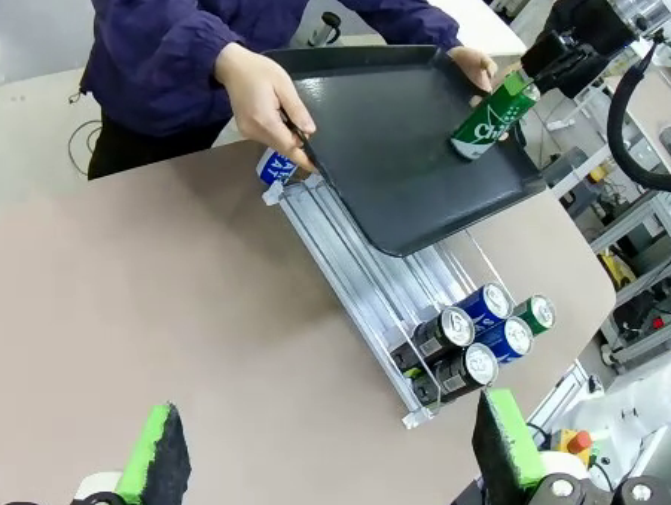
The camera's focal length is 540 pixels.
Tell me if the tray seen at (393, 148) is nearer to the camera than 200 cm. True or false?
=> True
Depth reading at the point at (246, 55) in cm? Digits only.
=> 54.6
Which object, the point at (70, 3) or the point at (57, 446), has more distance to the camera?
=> point at (70, 3)
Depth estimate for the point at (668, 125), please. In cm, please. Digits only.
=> 213.8
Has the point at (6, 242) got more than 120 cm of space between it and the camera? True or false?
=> False
